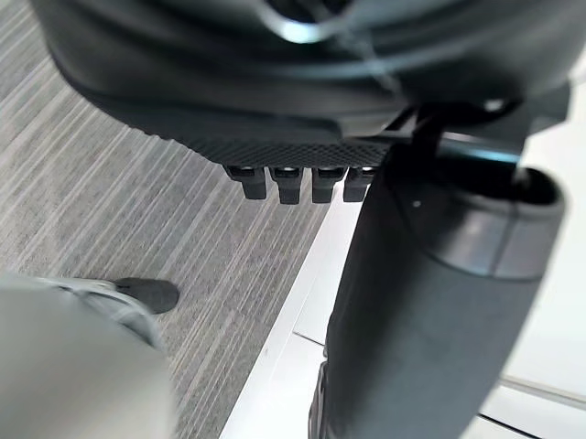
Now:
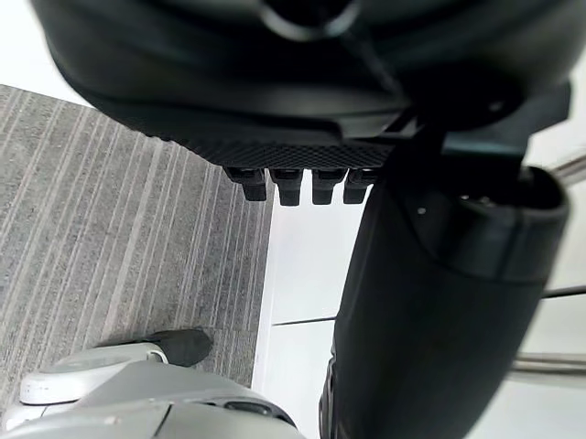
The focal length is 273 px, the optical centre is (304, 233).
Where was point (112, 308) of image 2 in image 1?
[167, 264]
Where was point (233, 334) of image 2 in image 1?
[252, 322]
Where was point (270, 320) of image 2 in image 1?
[293, 326]
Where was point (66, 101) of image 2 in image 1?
hidden
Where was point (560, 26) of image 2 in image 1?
on the gripper
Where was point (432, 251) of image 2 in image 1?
on the gripper
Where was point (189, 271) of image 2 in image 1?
[237, 254]
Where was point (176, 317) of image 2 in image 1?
[213, 291]
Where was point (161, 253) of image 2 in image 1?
[221, 231]
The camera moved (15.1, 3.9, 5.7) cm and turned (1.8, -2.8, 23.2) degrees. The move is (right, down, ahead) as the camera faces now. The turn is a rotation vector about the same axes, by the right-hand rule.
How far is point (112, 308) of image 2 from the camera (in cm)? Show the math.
In image 1: (167, 264)
Lens distortion: small
Corrected for the turn = (167, 264) rotated by (-1.8, 2.8, -23.2) degrees = (207, 320)
Shift in x = 207 − 112 = 95 px
Pixels from centre = 207 − 304 = -97 px
Depth = (focal length × move right − pixels from centre × move ahead) / shift = (273 × 15.1 − (-97) × 5.7) / 95 = (4122.3 − (-552.9)) / 95 = 4675.2 / 95 = 49.2 cm
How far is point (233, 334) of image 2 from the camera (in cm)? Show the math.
In image 1: (252, 322)
Lens distortion: small
Corrected for the turn = (252, 322) rotated by (-1.8, 2.8, -23.2) degrees = (306, 342)
Shift in x = 306 − 233 = 73 px
Pixels from centre = 306 − 304 = 2 px
Depth = (focal length × move right − pixels from centre × move ahead) / shift = (273 × 15.1 − 2 × 5.7) / 73 = (4122.3 − 11.4) / 73 = 4110.9 / 73 = 56.3 cm
